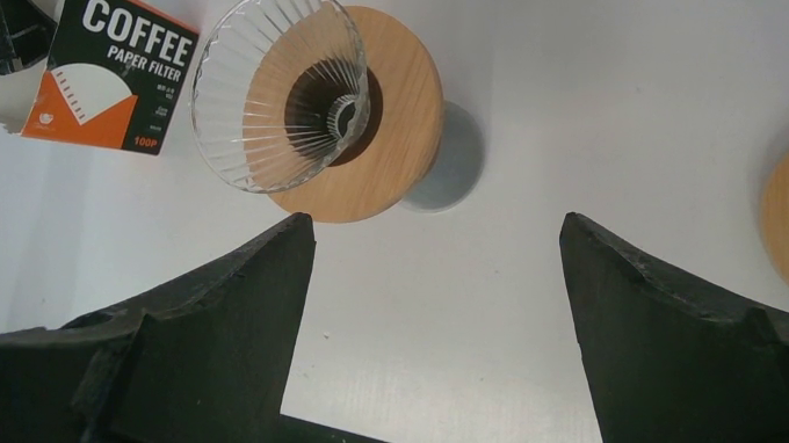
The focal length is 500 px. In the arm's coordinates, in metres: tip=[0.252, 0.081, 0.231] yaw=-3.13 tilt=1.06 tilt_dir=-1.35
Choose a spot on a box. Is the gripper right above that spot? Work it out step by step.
Box: pixel (105, 84)
Where the gripper would land: (550, 226)
Offset right in the picture: about -0.370 m
Offset up in the picture: about 0.123 m
Picture right, in the arm's axes = (cos(yaw), sin(yaw)) = (cos(-3.13), sin(-3.13)) = (-1.000, -0.012)
Picture up, in the arm's axes = (-sin(yaw), cos(yaw)) = (0.012, -1.000)
Move = offset right * picture right + offset up * picture up = -0.370 * (-1.000, -0.012) + 0.123 * (0.012, -1.000) = (0.371, -0.119) m
Goal = tip + move = (0.252, 0.081) + (0.371, -0.119) = (0.623, -0.038) m
Distance to move = sqrt(0.371^2 + (-0.119)^2) = 0.390 m
Lined up (within 0.02 m)? 0.390 >= 0.02, so no
